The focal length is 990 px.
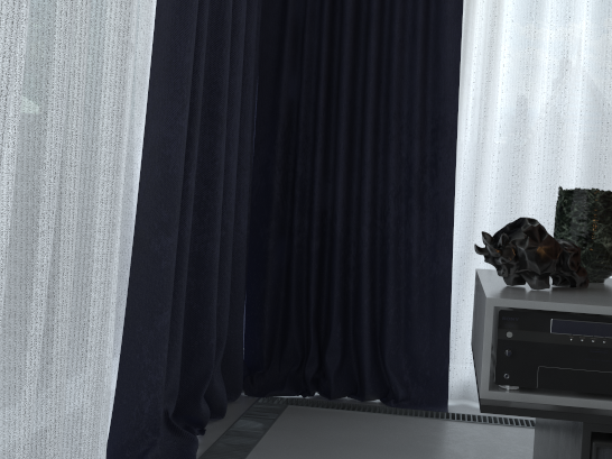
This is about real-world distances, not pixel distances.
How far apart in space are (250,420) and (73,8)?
160 centimetres

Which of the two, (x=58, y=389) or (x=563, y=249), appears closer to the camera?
(x=58, y=389)

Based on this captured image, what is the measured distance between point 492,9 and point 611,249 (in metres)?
1.23

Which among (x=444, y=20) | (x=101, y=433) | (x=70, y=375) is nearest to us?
(x=70, y=375)

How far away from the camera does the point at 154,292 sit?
90.0 inches

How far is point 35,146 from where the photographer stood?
1630mm

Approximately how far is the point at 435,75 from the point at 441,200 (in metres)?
0.41

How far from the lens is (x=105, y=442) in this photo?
2.10m

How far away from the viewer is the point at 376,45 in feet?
10.6

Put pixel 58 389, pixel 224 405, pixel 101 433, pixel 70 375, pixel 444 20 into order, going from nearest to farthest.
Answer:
pixel 58 389, pixel 70 375, pixel 101 433, pixel 224 405, pixel 444 20

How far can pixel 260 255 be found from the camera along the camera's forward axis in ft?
10.9

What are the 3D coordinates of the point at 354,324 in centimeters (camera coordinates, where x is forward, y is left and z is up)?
(331, -16, -32)

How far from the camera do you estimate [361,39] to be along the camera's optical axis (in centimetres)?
331

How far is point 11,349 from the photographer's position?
63.8 inches

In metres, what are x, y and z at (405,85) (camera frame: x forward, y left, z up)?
(3.26, -0.33, 0.48)

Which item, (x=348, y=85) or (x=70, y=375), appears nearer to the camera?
(x=70, y=375)

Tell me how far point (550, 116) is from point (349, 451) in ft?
4.43

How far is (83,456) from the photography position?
1.93 meters

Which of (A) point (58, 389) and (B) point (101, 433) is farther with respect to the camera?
(B) point (101, 433)

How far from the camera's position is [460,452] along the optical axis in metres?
2.70

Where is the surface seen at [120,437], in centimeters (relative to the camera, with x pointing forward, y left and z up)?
(225, 41, -46)

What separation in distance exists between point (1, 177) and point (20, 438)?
430mm

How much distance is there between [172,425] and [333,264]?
90 centimetres
